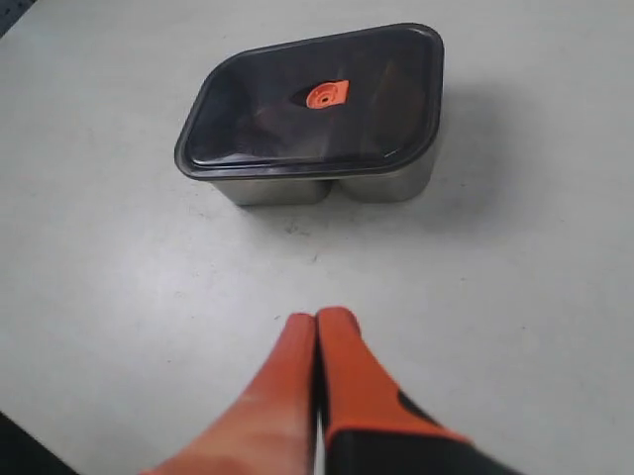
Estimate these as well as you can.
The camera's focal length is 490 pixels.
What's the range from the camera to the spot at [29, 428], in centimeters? 40.4 cm
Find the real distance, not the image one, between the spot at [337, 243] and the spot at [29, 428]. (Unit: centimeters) 29.5 cm
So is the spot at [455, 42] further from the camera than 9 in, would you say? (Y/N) Y
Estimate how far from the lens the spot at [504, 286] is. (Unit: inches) 13.2 in
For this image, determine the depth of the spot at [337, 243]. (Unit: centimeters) 40.0 cm
